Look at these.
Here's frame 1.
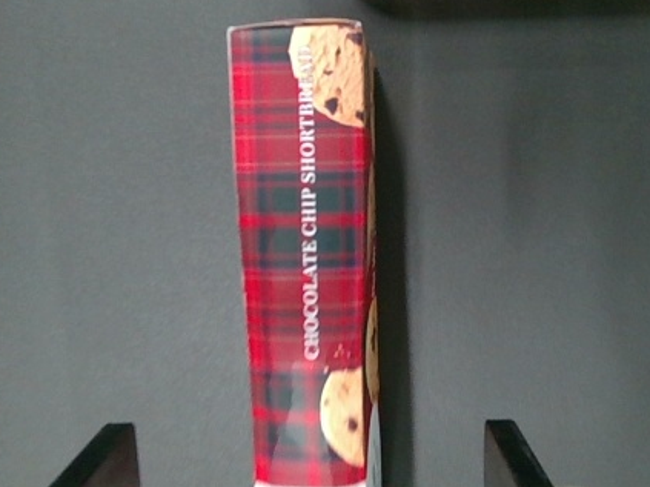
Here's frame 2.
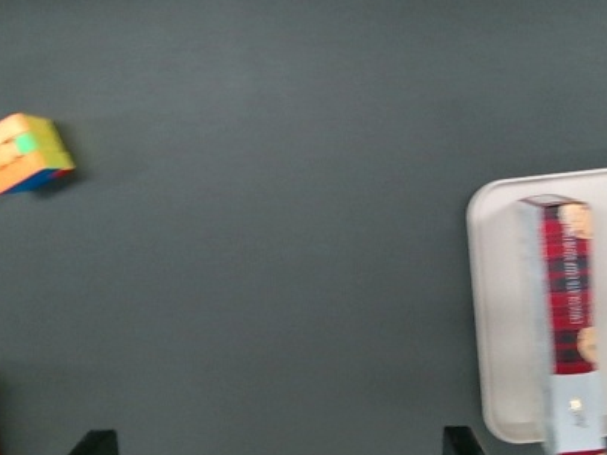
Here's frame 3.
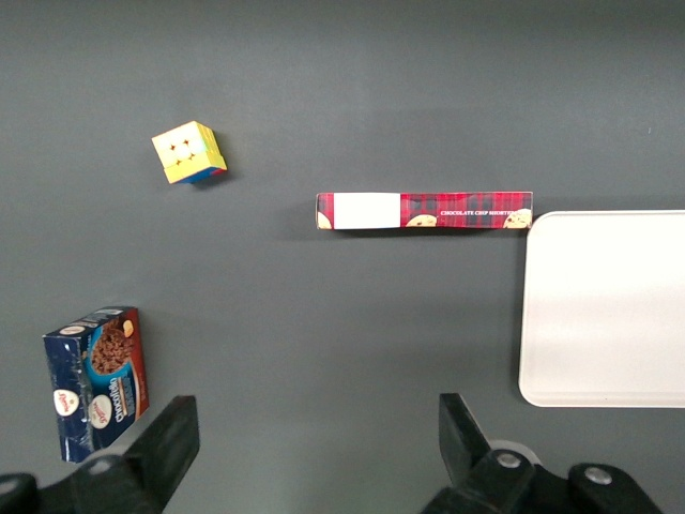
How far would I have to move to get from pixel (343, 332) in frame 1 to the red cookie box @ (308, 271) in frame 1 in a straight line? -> 21mm.
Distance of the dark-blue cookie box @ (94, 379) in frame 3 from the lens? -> 487mm.
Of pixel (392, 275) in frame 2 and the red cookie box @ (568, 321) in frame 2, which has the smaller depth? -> The red cookie box @ (568, 321) in frame 2.
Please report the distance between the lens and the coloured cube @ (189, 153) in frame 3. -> 479mm.
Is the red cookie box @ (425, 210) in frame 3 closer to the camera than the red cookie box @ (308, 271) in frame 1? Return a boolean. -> False
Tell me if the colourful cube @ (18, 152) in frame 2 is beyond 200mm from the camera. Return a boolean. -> True
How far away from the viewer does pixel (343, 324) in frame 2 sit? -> 577mm.
